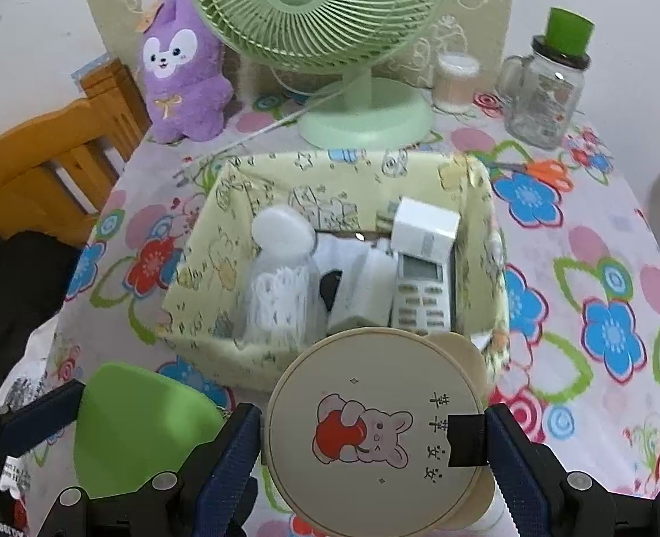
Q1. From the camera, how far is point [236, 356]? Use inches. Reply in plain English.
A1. I'd estimate 7.1 in.

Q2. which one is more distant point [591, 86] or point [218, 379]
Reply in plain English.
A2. Looks like point [591, 86].

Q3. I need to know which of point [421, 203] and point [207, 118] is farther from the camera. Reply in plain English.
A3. My answer is point [207, 118].

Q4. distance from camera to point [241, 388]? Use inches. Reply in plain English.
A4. Roughly 10.3 in.

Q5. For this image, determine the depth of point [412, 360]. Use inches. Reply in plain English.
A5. About 4.4 in from the camera.

